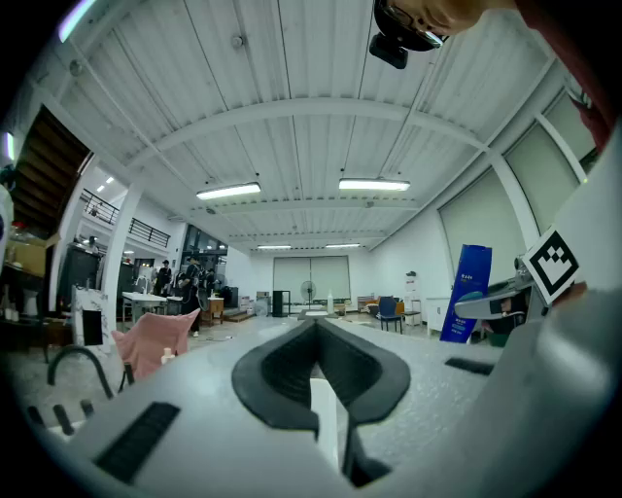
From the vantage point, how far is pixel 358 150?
1.811 meters

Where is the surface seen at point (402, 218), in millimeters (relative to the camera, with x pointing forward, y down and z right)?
(3676, -745, 2507)

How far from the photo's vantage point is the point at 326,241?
210.46 inches

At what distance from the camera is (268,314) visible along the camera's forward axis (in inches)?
206.06

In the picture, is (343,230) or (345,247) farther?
(345,247)

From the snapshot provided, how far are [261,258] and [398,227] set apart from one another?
4.934m

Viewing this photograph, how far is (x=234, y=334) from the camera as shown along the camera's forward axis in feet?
9.735

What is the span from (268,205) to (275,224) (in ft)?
3.655

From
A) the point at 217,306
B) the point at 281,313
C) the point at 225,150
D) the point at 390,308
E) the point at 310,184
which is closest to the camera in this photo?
the point at 225,150

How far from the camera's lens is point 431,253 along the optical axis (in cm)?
295.8

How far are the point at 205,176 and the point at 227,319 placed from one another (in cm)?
423.8

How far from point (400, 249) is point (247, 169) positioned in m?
4.532

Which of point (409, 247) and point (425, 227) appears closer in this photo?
point (425, 227)

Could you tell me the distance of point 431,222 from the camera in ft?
9.657

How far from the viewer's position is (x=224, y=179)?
224.8 cm

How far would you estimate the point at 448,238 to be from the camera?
99.93 inches

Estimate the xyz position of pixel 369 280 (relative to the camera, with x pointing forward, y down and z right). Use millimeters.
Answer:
(5301, 1357, 2177)

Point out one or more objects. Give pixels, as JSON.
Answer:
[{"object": "blue bottle", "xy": [471, 292]}]
